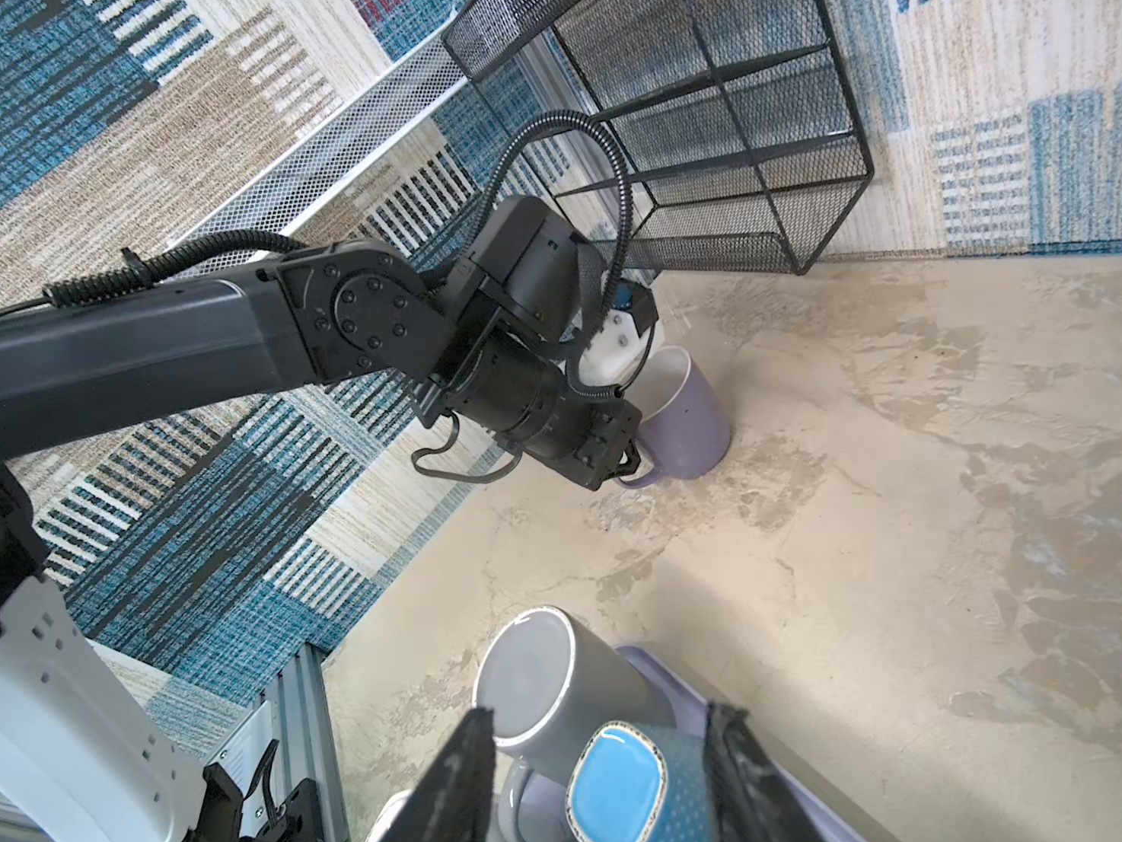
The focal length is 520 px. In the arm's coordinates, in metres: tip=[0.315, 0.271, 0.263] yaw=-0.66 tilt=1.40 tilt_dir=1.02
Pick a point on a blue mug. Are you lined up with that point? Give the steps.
Blue mug: at (621, 794)
Spot straight below the gripper: below the picture
Gap right in the picture ≈ -0.074 m
Gap up in the picture ≈ 0.046 m
Picture right, in the arm's axes = (cos(yaw), sin(yaw)) = (cos(-0.66), sin(-0.66)) = (0.790, -0.613)
Picture up, in the arm's axes = (-sin(yaw), cos(yaw)) = (0.613, 0.790)
Move = gap right × picture right + gap up × picture up = -0.074 × (0.790, -0.613) + 0.046 × (0.613, 0.790) = (-0.030, 0.082) m
Goal = tip + move = (0.315, 0.271) + (-0.030, 0.082) = (0.285, 0.353) m
Distance to move = √((-0.030)² + 0.082²) = 0.087 m
Lined up (within 0.02 m)? 0.087 ≥ 0.02, so no
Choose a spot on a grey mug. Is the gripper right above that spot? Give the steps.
Grey mug: at (549, 684)
Spot straight below the gripper: below the picture
Gap right in the picture ≈ -0.111 m
Gap up in the picture ≈ 0.100 m
Picture right, in the arm's axes = (cos(yaw), sin(yaw)) = (cos(-0.66), sin(-0.66)) = (0.790, -0.613)
Picture up, in the arm's axes = (-sin(yaw), cos(yaw)) = (0.613, 0.790)
Move = gap right × picture right + gap up × picture up = -0.111 × (0.790, -0.613) + 0.100 × (0.613, 0.790) = (-0.026, 0.147) m
Goal = tip + move = (0.315, 0.271) + (-0.026, 0.147) = (0.289, 0.418) m
Distance to move = √((-0.026)² + 0.147²) = 0.149 m
Lined up (within 0.02 m)? 0.149 ≥ 0.02, so no
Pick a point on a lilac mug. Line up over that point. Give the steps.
Lilac mug: at (686, 417)
Spot straight below the gripper: below the picture
Gap right in the picture ≈ -0.016 m
Gap up in the picture ≈ 0.309 m
Picture right, in the arm's axes = (cos(yaw), sin(yaw)) = (cos(-0.66), sin(-0.66)) = (0.790, -0.613)
Picture up, in the arm's axes = (-sin(yaw), cos(yaw)) = (0.613, 0.790)
Move = gap right × picture right + gap up × picture up = -0.016 × (0.790, -0.613) + 0.309 × (0.613, 0.790) = (0.177, 0.254) m
Goal = tip + move = (0.315, 0.271) + (0.177, 0.254) = (0.492, 0.525) m
Distance to move = √(0.177² + 0.254²) = 0.310 m
Lined up to begin with (within 0.02 m)? 0.310 ≥ 0.02, so no
